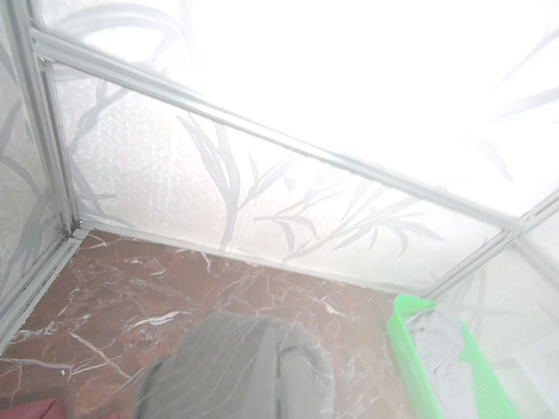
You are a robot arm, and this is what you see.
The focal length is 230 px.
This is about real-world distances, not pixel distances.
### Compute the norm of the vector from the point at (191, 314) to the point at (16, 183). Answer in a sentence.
That's roughly 41.2 centimeters.

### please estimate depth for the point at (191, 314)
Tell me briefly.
Somewhere near 54.8 centimeters.

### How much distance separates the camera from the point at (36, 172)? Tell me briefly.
Close to 48.2 centimeters.

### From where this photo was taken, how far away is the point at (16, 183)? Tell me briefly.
Estimated at 44.6 centimeters.

